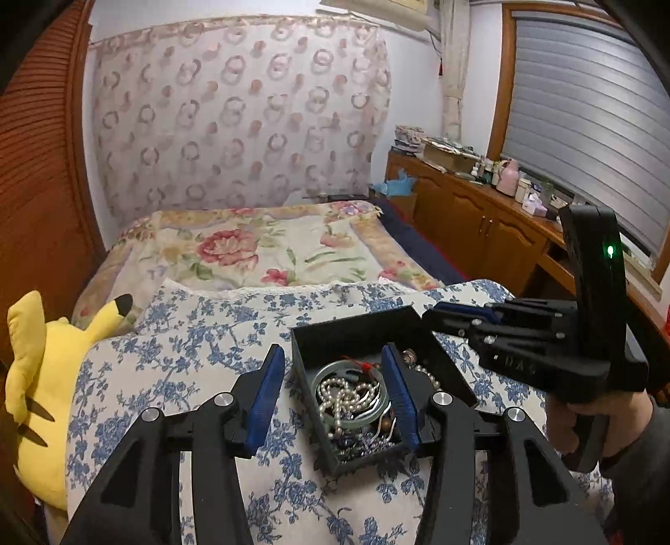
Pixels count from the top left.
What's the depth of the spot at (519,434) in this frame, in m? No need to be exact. Roughly 0.05 metres
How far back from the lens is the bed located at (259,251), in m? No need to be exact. Roughly 0.95 metres
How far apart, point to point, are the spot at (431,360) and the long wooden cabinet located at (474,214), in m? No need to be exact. Roughly 1.44 metres
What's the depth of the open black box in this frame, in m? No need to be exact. Roughly 0.25 metres
